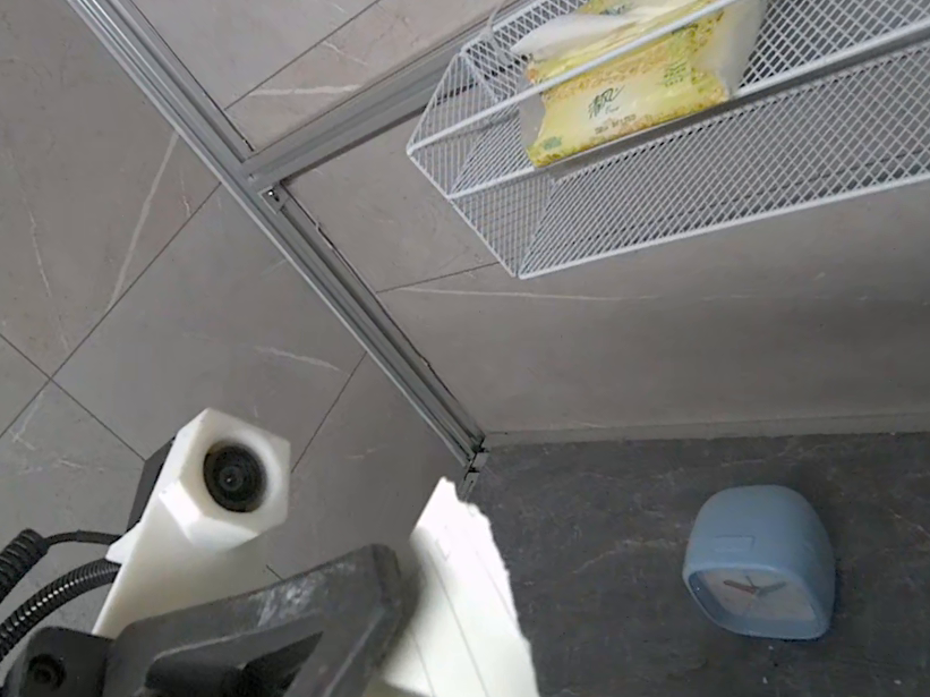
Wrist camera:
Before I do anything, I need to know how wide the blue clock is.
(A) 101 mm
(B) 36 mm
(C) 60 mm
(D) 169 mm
(A)
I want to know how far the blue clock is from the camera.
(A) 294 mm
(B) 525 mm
(B)
